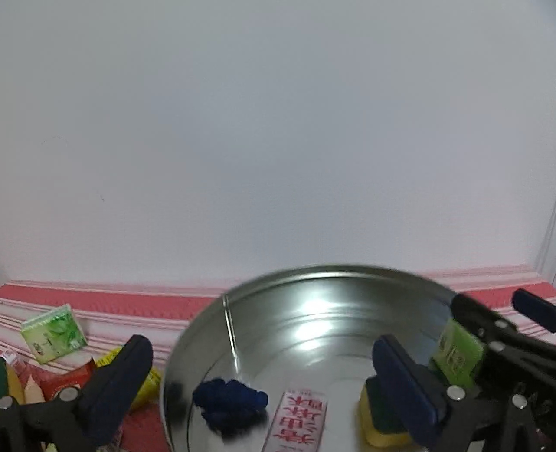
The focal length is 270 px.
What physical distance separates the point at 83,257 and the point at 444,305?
51.8 centimetres

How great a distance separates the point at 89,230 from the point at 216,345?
307 millimetres

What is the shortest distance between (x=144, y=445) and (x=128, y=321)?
7.08 inches

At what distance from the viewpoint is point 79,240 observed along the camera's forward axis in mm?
357

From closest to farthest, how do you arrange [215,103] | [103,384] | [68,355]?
[103,384], [68,355], [215,103]

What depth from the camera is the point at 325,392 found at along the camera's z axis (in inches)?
7.38

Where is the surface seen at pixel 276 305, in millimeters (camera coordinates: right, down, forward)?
(-1, 79, 260)

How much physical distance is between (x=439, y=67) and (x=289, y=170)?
292 millimetres

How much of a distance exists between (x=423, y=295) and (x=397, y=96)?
0.850 feet

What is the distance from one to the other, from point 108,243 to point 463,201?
1.885 feet

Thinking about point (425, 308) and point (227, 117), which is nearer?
point (425, 308)

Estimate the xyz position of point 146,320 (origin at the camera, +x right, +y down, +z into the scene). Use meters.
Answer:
(-0.162, 0.112, 0.286)

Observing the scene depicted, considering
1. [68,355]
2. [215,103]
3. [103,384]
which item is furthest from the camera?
[215,103]

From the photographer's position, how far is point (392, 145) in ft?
1.093

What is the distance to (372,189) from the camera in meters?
0.352

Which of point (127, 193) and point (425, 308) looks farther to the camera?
point (127, 193)

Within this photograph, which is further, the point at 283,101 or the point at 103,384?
the point at 283,101

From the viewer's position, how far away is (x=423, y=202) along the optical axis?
362mm

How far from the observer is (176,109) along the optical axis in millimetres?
305

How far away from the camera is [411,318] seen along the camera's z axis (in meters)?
0.237

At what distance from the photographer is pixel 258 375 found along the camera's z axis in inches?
8.13

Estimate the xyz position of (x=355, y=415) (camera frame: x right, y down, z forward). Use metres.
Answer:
(0.063, 0.143, 0.162)

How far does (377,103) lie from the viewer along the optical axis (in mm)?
314
